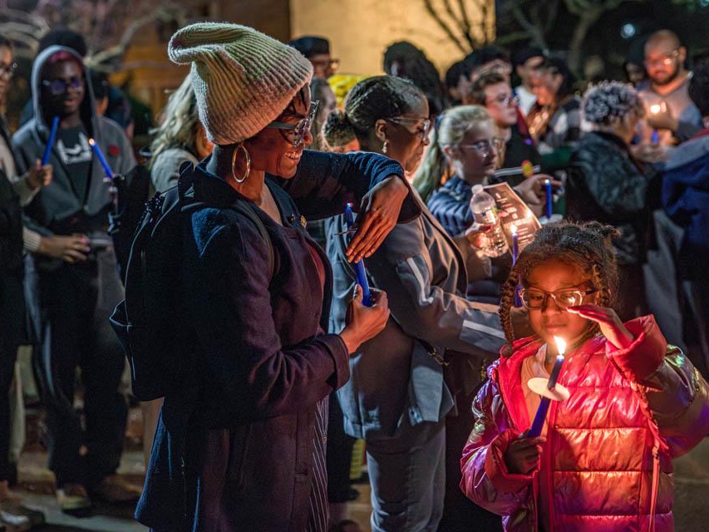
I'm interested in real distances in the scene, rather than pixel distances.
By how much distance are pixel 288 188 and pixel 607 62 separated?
1629 centimetres

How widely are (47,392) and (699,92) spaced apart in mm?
4368

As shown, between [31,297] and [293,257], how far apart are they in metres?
3.52

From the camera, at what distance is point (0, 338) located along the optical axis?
4.63 meters

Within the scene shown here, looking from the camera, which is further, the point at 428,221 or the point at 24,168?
the point at 24,168

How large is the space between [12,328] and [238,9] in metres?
17.6

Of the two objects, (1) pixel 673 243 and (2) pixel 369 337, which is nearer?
(2) pixel 369 337

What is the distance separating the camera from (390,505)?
3.82 meters

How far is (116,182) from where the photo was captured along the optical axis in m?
4.71

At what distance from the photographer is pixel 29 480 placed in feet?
20.0

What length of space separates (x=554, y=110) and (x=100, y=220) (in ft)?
14.3

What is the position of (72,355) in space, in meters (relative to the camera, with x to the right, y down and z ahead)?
(-1.60, 0.51, 5.58)

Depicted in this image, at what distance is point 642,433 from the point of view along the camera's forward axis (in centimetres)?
274

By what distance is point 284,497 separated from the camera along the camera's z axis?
258 centimetres

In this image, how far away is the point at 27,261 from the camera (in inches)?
224

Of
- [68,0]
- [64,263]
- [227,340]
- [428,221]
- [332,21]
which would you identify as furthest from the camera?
[68,0]

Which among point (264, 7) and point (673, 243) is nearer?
point (673, 243)

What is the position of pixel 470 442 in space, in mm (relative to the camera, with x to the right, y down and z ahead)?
(348, 528, 2921)

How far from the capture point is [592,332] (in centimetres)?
288

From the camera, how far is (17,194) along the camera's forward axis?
4950 millimetres

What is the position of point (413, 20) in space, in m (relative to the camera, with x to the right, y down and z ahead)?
(0.65, -2.72, 10.84)

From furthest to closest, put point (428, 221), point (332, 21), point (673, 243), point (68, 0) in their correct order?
point (68, 0)
point (332, 21)
point (673, 243)
point (428, 221)

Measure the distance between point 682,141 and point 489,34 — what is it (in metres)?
7.06
